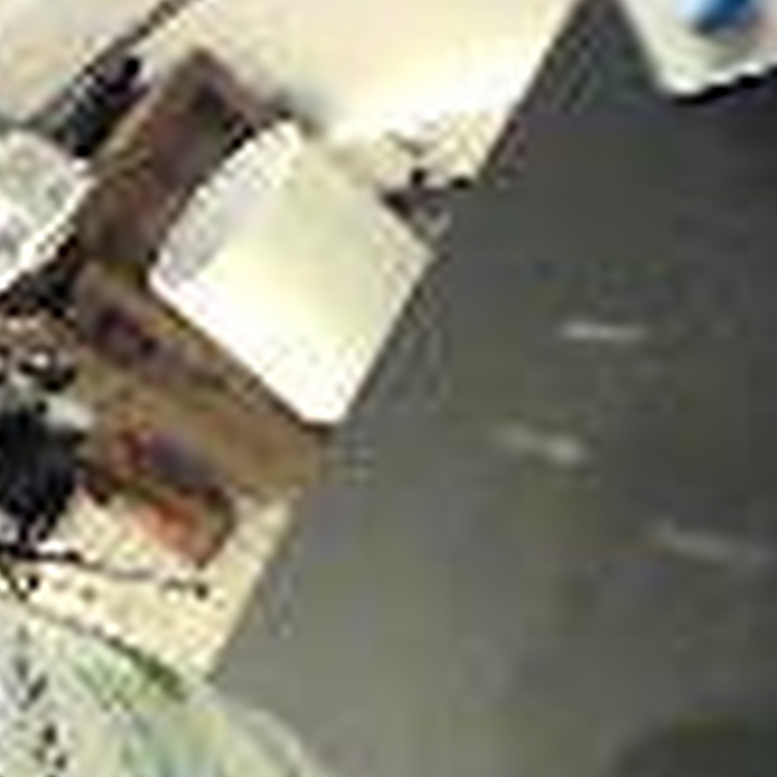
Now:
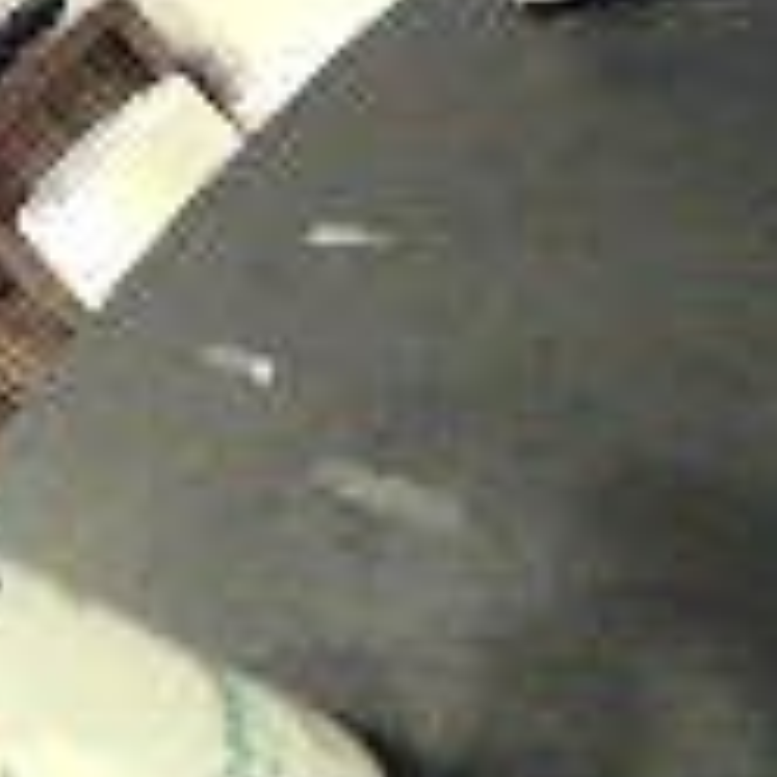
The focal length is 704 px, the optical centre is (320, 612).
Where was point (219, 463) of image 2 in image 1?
[554, 527]
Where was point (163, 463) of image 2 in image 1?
[498, 529]
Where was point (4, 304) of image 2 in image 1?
[145, 361]
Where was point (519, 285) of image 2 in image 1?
[760, 378]
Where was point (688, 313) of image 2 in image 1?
out of view
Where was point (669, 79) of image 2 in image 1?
out of view
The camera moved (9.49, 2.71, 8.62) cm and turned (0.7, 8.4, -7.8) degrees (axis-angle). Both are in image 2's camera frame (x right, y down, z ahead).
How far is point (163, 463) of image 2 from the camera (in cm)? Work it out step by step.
Match in image 1: (498, 529)
Lens distortion: small
With the camera's turn undone = (498, 529) rotated by (-0.7, -8.4, 7.8) degrees = (400, 557)
Shift in x = 400 - 163 = 237 px
Pixels from centre = 400 - 320 = 80 px
Depth = (focal length * move right - pixels from centre * move ahead) / shift = (704 * 9.49 - 80 * 8.62) / 237 = (6680.96 - 689.6) / 237 = 5991.36 / 237 = 25.3 cm
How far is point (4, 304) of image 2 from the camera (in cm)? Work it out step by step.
Match in image 1: (145, 361)
Lens distortion: too large to triangulate
Estimated depth ≈ 98.4 cm
